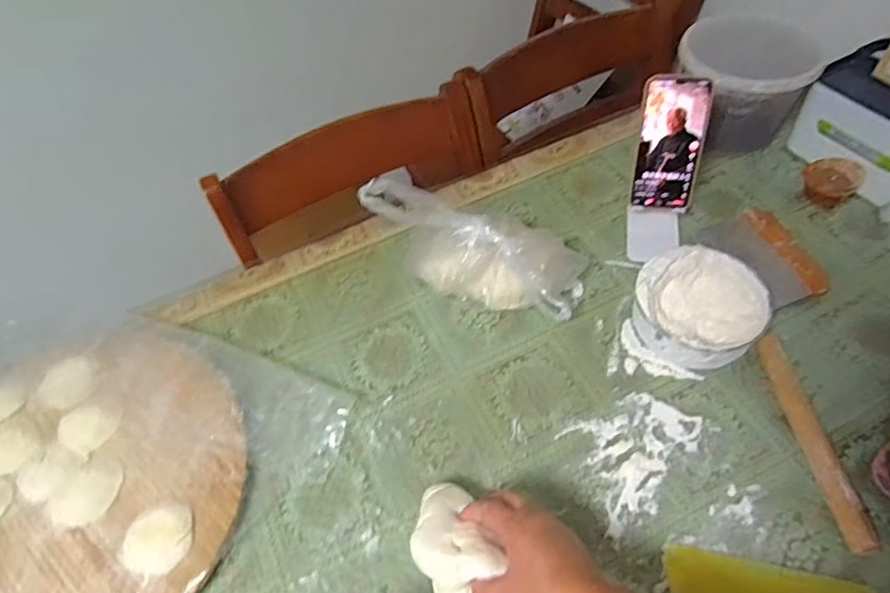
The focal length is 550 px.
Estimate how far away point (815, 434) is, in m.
0.55
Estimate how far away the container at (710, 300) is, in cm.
64.1
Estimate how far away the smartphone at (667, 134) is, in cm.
68.5
